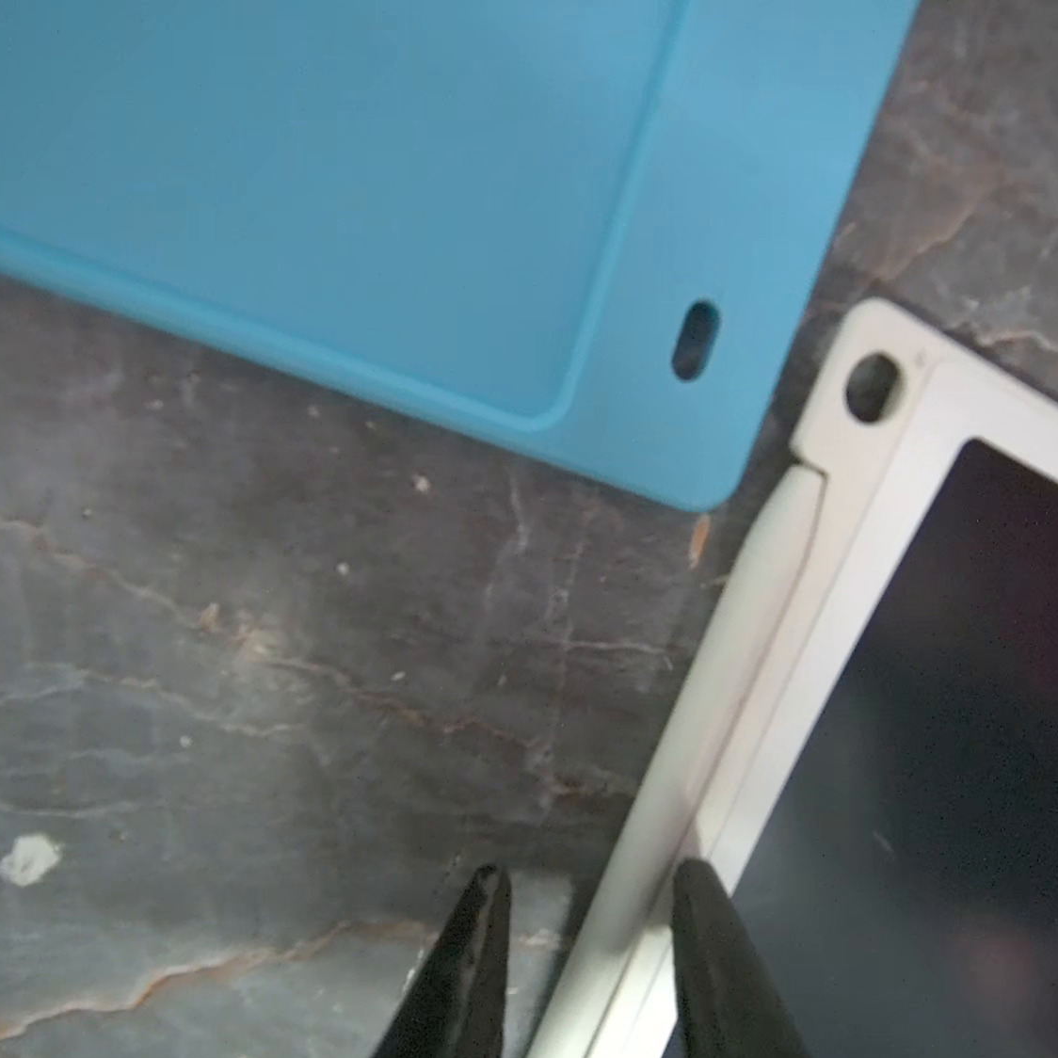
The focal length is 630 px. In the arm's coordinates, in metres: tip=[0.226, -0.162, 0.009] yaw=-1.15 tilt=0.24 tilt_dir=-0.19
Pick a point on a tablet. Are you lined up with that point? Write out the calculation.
Tablet: pixel (1026, 665)
Where the gripper would land: (583, 907)
Offset right in the picture ≈ 0.065 m
Offset up in the picture ≈ 0.033 m
Picture right, in the arm's axes = (cos(yaw), sin(yaw)) = (cos(-1.15), sin(-1.15)) = (0.408, -0.913)
Picture up, in the arm's axes = (-sin(yaw), cos(yaw)) = (0.913, 0.408)
Move = offset right × picture right + offset up × picture up = 0.065 × (0.408, -0.913) + 0.033 × (0.913, 0.408) = (0.057, -0.046) m
New position = tip + move = (0.226, -0.162) + (0.057, -0.046) = (0.283, -0.208) m
Length of the move = √(0.057² + (-0.046)²) = 0.073 m
Lined up (within 0.02 m)? 0.073 ≥ 0.02, so no
